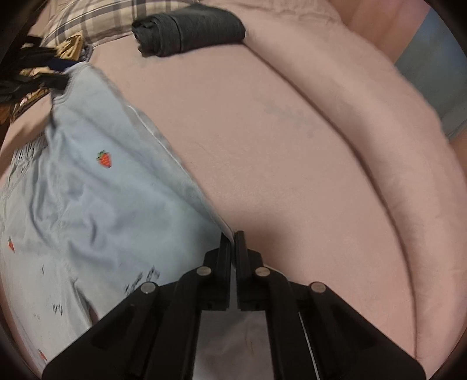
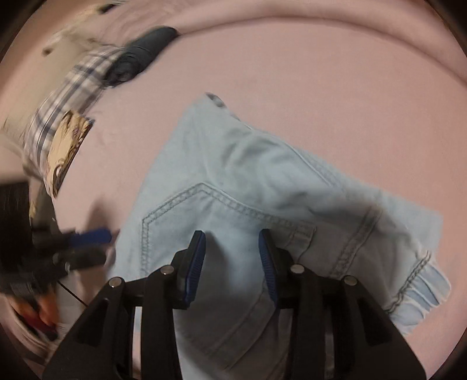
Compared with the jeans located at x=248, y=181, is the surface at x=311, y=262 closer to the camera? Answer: yes
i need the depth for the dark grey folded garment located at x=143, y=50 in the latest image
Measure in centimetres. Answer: 34.9 centimeters
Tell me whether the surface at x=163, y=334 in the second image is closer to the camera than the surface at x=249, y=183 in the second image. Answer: yes
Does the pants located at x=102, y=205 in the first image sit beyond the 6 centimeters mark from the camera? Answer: yes
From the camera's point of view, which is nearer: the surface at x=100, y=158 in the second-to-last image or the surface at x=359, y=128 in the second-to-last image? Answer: the surface at x=100, y=158 in the second-to-last image
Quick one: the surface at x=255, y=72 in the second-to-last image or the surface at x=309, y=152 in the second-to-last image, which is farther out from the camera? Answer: the surface at x=255, y=72 in the second-to-last image
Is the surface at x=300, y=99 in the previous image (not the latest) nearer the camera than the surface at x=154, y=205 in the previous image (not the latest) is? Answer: no
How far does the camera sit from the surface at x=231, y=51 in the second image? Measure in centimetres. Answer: 26.0 centimeters
